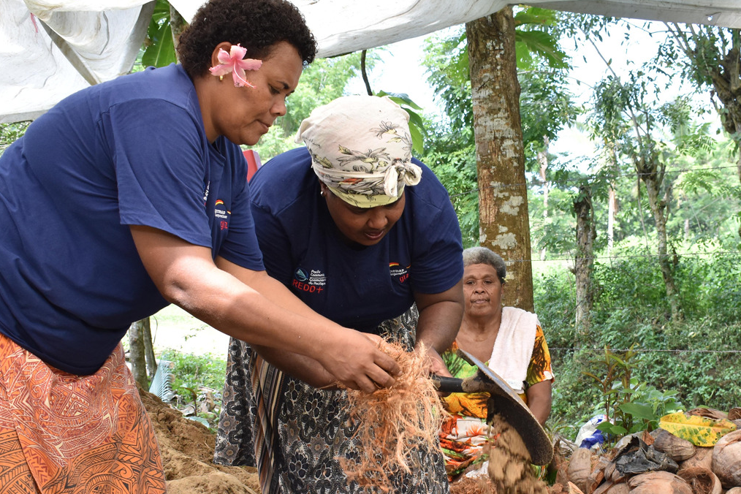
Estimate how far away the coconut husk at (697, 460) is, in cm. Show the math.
Endpoints: (679, 474), (713, 446)
Real size: about 20.9 cm
Apparent size = sqrt((713 - 679)^2 + (474 - 446)^2) = 44 px
Focal length: about 730 px
Distance = focal length * real size / apparent size = 730 * 20.9 / 44 = 346.7 cm
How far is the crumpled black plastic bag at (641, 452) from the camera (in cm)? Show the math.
Endpoints: (613, 462), (676, 462)
Real size: about 29.4 cm
Apparent size = 676 - 613 = 63 px
Distance = focal length * real size / apparent size = 730 * 29.4 / 63 = 340.7 cm
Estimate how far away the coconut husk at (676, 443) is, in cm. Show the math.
Endpoints: (651, 432), (694, 453)
Real size: about 22.8 cm
Apparent size = sqrt((694 - 651)^2 + (453 - 432)^2) = 48 px
Distance = focal length * real size / apparent size = 730 * 22.8 / 48 = 346.8 cm
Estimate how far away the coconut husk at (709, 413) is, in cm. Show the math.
Endpoints: (688, 410), (727, 417)
Real size: about 20.2 cm
Apparent size = sqrt((727 - 688)^2 + (417 - 410)^2) = 40 px
Distance = focal length * real size / apparent size = 730 * 20.2 / 40 = 368.6 cm
